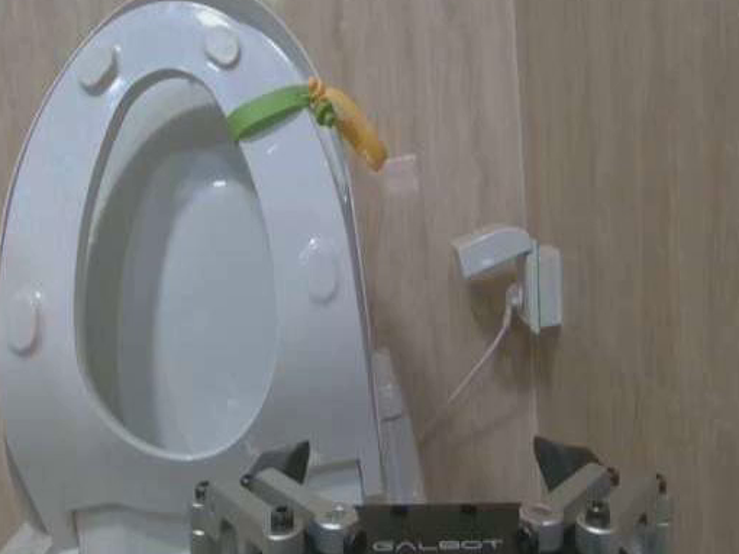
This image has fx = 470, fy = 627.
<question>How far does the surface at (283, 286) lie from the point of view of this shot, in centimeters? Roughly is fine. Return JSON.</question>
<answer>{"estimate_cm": 47}</answer>
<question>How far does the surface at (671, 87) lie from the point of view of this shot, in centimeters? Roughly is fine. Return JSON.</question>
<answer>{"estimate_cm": 47}</answer>
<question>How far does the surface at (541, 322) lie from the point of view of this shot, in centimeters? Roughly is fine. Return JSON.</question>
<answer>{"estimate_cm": 73}</answer>
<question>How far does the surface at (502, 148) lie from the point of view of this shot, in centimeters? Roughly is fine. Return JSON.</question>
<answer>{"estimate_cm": 83}</answer>
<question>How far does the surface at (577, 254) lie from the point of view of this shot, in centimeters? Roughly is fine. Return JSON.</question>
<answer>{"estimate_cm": 72}</answer>
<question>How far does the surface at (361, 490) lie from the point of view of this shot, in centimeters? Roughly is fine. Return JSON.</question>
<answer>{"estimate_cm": 48}</answer>
